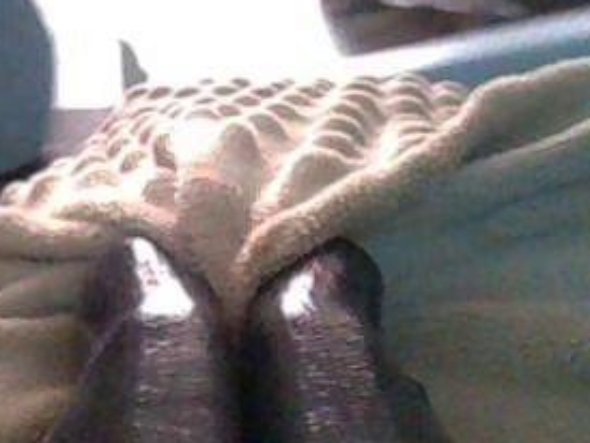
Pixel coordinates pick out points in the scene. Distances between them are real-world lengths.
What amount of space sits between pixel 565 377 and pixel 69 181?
0.249 ft

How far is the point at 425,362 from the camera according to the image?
10.2cm

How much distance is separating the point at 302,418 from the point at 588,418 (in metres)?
0.04

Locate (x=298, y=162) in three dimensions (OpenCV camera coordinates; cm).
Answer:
(0.0, -0.8, 11.8)

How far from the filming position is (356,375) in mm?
70

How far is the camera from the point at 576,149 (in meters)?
0.12

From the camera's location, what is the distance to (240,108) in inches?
5.81

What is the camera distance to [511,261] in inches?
4.40

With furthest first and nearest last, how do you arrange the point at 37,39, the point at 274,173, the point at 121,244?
the point at 37,39
the point at 274,173
the point at 121,244

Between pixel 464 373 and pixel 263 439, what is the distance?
40 millimetres

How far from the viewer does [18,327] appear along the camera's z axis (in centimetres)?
10.0

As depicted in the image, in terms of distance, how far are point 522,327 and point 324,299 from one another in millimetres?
35

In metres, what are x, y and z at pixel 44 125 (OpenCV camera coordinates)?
(-0.229, -0.087, 0.785)

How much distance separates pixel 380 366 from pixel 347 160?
0.05m

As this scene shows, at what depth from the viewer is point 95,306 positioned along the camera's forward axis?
0.09 metres

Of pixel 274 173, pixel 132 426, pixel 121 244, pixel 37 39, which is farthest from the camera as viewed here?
pixel 37 39

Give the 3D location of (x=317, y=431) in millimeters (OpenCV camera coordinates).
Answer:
(2, 15, 65)

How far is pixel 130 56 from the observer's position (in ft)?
2.48

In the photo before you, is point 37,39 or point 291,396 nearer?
point 291,396

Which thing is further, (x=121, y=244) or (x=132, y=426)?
(x=121, y=244)

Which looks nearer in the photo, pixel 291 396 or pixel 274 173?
pixel 291 396

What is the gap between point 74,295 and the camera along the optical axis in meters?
0.10
